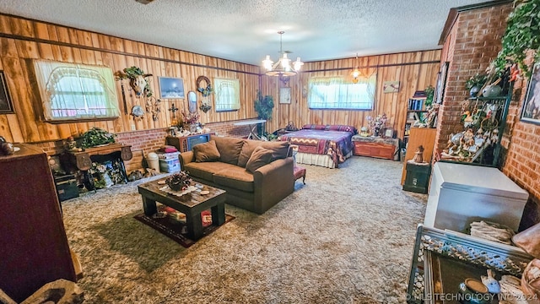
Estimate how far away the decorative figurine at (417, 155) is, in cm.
358.4
